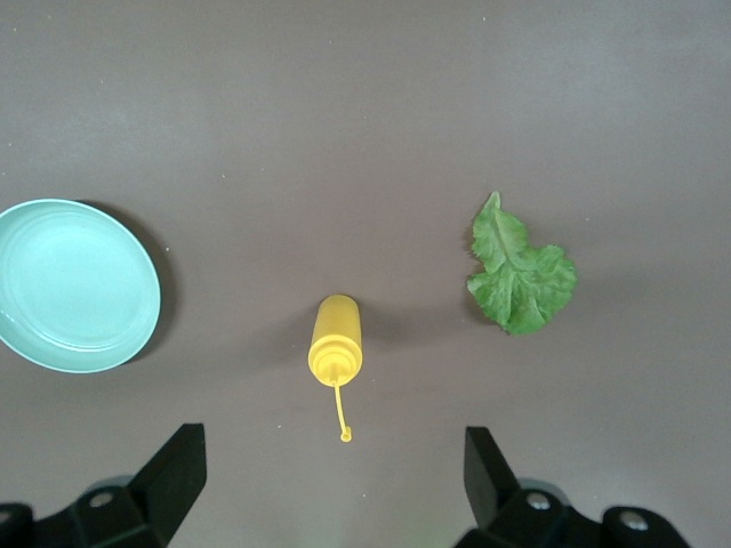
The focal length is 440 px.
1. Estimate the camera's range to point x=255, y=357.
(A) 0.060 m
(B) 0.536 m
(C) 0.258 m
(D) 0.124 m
B
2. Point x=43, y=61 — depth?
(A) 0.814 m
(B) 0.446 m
B
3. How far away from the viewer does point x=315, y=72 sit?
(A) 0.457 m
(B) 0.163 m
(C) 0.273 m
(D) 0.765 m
A
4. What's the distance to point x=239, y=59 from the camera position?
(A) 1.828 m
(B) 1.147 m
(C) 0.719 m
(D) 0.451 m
D
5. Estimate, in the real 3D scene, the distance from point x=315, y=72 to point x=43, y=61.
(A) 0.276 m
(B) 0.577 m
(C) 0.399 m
A
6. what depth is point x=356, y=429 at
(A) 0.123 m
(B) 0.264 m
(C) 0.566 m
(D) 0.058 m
C
